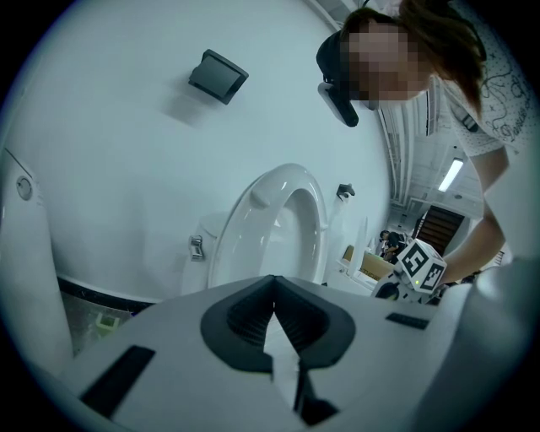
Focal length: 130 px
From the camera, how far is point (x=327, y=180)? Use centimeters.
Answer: 85.5 centimetres
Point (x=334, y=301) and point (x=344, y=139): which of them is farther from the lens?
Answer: point (x=344, y=139)
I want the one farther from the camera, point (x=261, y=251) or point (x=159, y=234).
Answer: point (x=159, y=234)
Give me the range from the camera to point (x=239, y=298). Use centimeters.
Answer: 6.7 centimetres
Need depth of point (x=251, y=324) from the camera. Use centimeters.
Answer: 7.0 centimetres
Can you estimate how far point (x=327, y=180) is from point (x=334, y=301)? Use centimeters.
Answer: 92.8 centimetres
